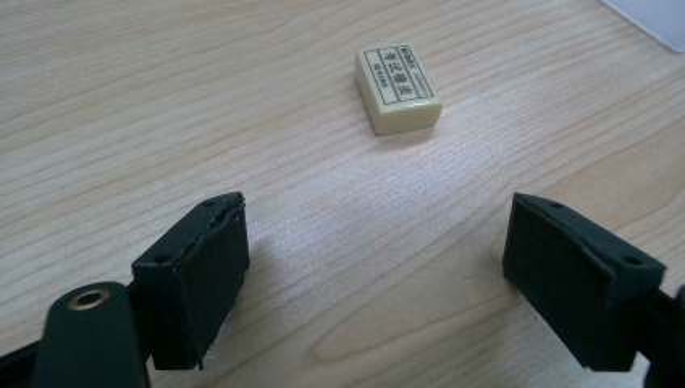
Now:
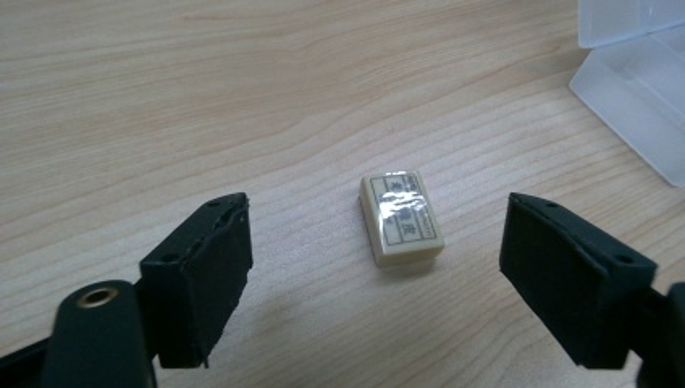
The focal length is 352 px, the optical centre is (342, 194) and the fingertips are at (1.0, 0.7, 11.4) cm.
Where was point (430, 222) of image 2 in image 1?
[426, 82]
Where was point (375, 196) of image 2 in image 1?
[370, 66]
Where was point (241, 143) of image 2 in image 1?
[234, 41]
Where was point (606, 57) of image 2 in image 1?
out of view
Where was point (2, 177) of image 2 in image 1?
out of view
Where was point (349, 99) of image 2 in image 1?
out of view
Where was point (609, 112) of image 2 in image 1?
out of view
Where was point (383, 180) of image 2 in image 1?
[377, 52]
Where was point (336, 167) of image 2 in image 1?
[331, 56]
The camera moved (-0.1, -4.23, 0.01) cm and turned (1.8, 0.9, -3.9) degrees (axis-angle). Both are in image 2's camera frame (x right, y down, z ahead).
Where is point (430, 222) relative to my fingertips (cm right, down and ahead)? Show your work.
Match in image 1: (426, 82)
Lens distortion: small
Corrected for the turn = (426, 82) rotated by (-1.8, -0.9, 3.9) degrees = (426, 100)
Shift in y = 100 - 222 = -122 px
Pixels from centre = 100 - 194 = -94 px
Depth = (focal length × move down - pixels from centre × move ahead) / shift = (352 × (-4.23) - (-94) × 0.01) / (-122) = (-1488.96 - (-0.94)) / (-122) = -1488.02 / (-122) = 12.2 cm
Right of the camera = (x - centre x) × depth / focal length = (430 - 342) × 12.2 / 352 = 3.0 cm
Down from the camera = (y - centre y) × depth / focal length = (222 - 194) × 12.2 / 352 = 1.0 cm
From the fingertips = (right, down, depth) - fingertips = (3.0, 1.0, 12.2) - (1.0, 0.7, 11.4) = (2.0, 0.3, 0.8) cm
Between the fingers? maybe
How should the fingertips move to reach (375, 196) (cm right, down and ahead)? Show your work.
Match in image 1: (370, 66)
Lens distortion: small
Corrected for the turn = (370, 66) rotated by (-1.8, -0.9, 3.9) degrees = (372, 81)
Shift in y = 81 - 196 = -115 px
Pixels from centre = 81 - 194 = -113 px
Depth = (focal length × move down - pixels from centre × move ahead) / shift = (352 × (-4.23) - (-113) × 0.01) / (-115) = (-1488.96 - (-1.13)) / (-115) = -1487.83 / (-115) = 12.9 cm
Right of the camera = (x - centre x) × depth / focal length = (375 - 342) × 12.9 / 352 = 1.2 cm
Down from the camera = (y - centre y) × depth / focal length = (196 - 194) × 12.9 / 352 = 0.1 cm
From the fingertips = (right, down, depth) - fingertips = (1.2, 0.1, 12.9) - (1.0, 0.7, 11.4) = (0.2, -0.6, 1.5) cm
Between the fingers? no
